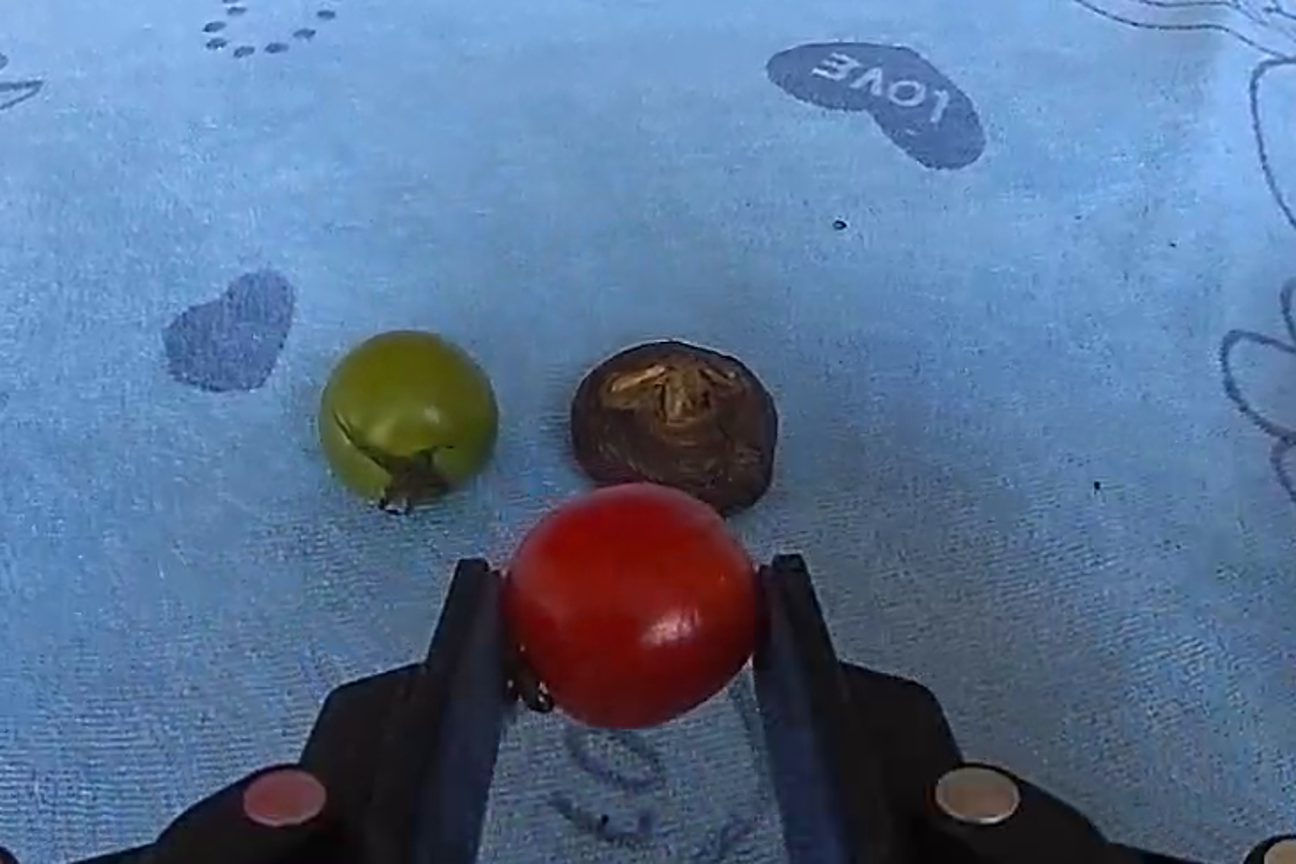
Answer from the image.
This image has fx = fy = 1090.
Excluding the object nearer the left edge of the view, which one remains, the green tomato at x=409, y=416 or the dark brown round fruit at x=686, y=416?
A) the dark brown round fruit
B) the green tomato
A) the dark brown round fruit
In a frame centered on the dark brown round fruit at x=686, y=416 with image x pointing right, is the x coordinate of the green tomato at x=409, y=416 negative or positive?
A) negative
B) positive
A) negative
